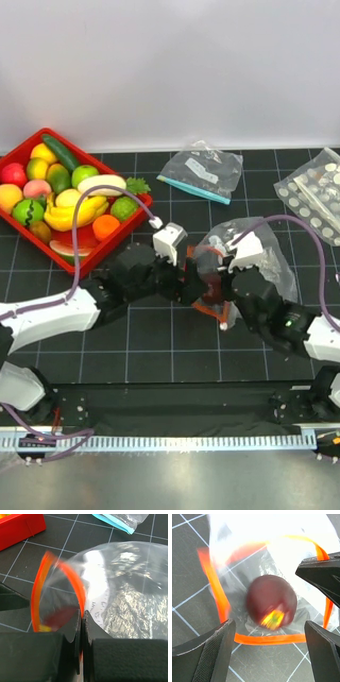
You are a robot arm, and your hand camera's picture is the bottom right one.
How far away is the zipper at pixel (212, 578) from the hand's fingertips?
Roughly 152 mm.
